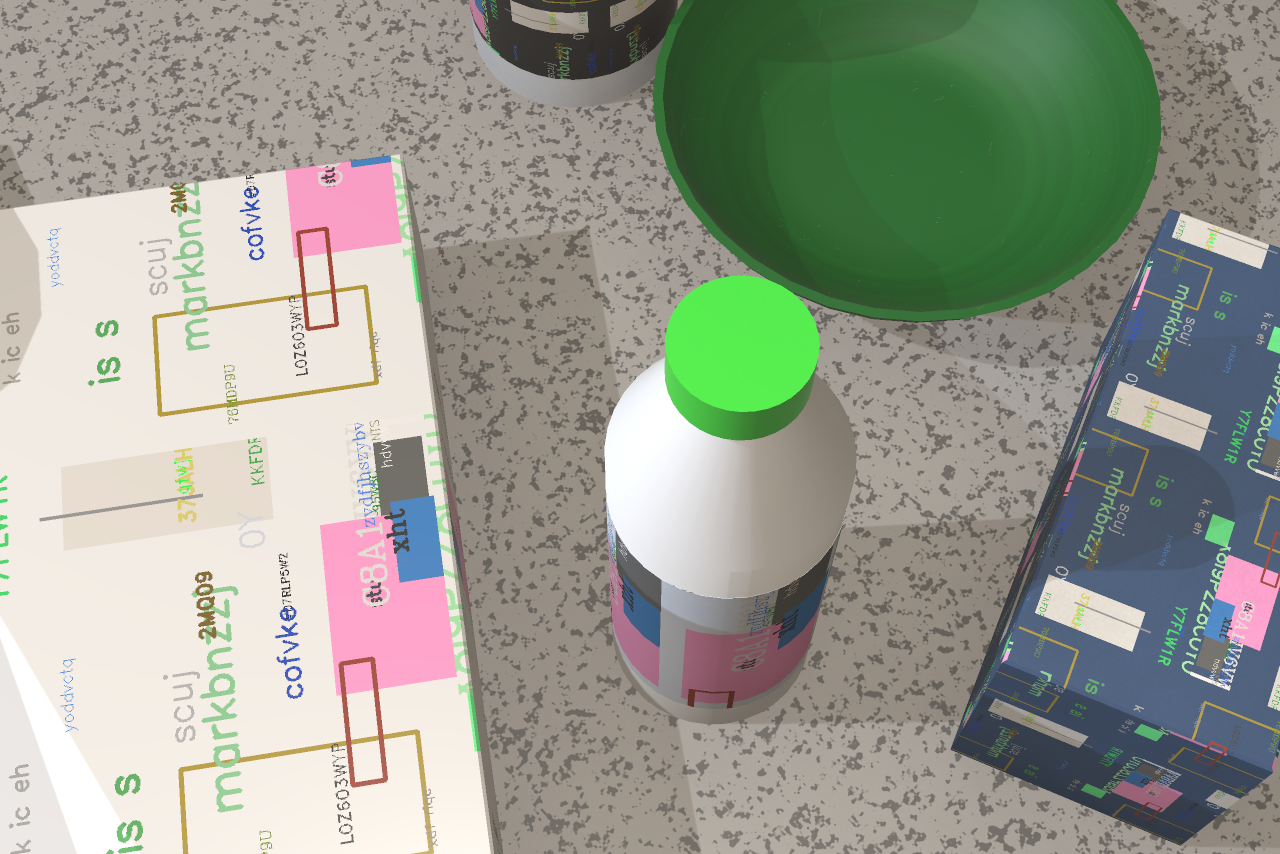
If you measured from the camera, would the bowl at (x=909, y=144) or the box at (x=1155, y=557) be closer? The box is closer to the camera.
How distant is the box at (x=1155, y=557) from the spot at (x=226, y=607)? Around 22.8 cm, point to point.
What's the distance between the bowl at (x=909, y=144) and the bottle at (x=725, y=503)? Just about 23.3 cm.
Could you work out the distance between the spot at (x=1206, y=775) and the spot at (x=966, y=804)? My estimate is 7.6 cm.
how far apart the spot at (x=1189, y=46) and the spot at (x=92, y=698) Best guess: 39.7 cm.
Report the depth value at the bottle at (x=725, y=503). 37.1 cm.
